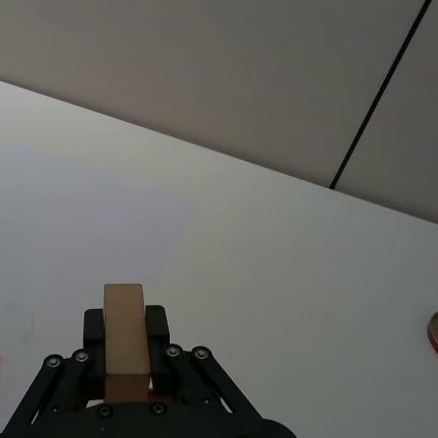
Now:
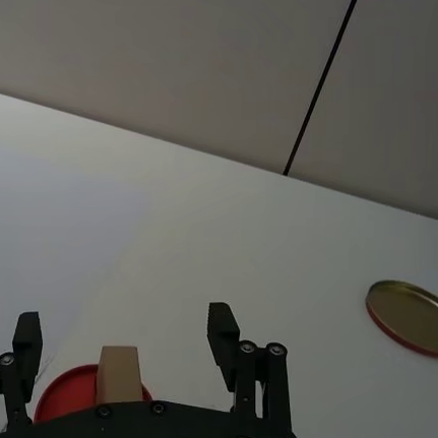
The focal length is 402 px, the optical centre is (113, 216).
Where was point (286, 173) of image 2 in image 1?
[333, 186]
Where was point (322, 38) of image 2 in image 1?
[385, 46]
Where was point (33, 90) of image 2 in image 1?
[70, 91]
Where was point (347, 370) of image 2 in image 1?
[410, 406]
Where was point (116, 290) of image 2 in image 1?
hidden
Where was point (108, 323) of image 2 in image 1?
hidden
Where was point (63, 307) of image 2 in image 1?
hidden
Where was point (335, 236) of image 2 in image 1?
[389, 256]
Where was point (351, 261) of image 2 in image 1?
[407, 284]
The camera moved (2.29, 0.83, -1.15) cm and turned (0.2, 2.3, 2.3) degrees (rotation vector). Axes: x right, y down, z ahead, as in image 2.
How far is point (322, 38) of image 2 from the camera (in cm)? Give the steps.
Same point in image 1: (385, 46)
Lens distortion: small
With the camera's turn undone = (385, 46) rotated by (-0.2, -2.3, -2.3) degrees = (355, 42)
Disparity in x = 355 - 322 = 33 px
Pixels from centre = 355 - 113 = 242 px
Depth = (focal length × move right - pixels from centre × move ahead) / disparity = (402 × 2.29 - 242 × (-1.15)) / 33 = (920.58 - (-278.3)) / 33 = 1198.88 / 33 = 36.3 cm
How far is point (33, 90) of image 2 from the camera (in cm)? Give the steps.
Same point in image 1: (70, 91)
Lens distortion: small
With the camera's turn undone = (70, 91) rotated by (-0.2, -2.3, -2.3) degrees = (49, 94)
Disparity in x = 49 - 33 = 16 px
Pixels from centre = 49 - 113 = -64 px
Depth = (focal length × move right - pixels from centre × move ahead) / disparity = (402 × 2.29 - (-64) × (-1.15)) / 16 = (920.58 - 73.6) / 16 = 846.98 / 16 = 52.9 cm
